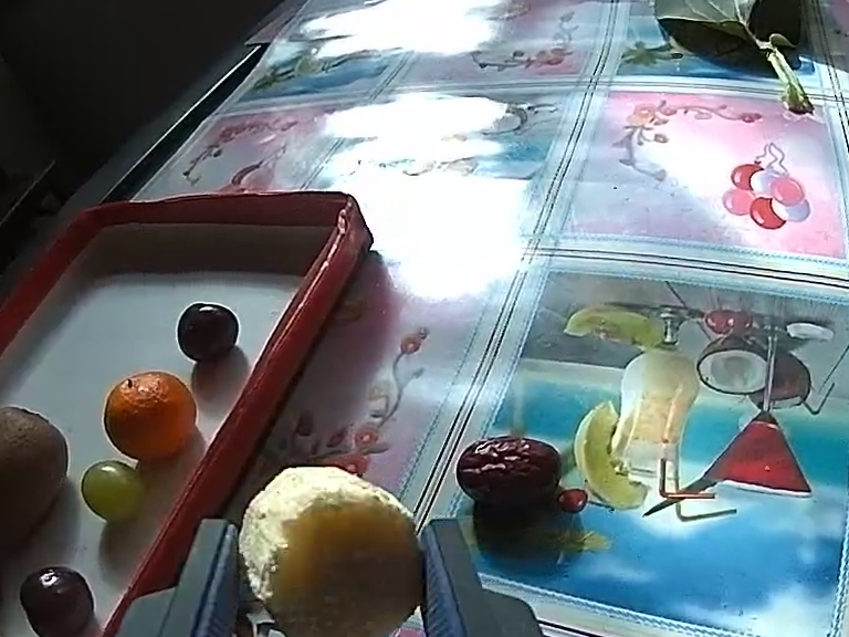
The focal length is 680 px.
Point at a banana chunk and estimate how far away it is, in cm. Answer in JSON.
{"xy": [333, 577], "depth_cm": 10.5}
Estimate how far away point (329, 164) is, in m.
0.373
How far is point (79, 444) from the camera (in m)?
0.290
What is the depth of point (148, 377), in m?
0.254
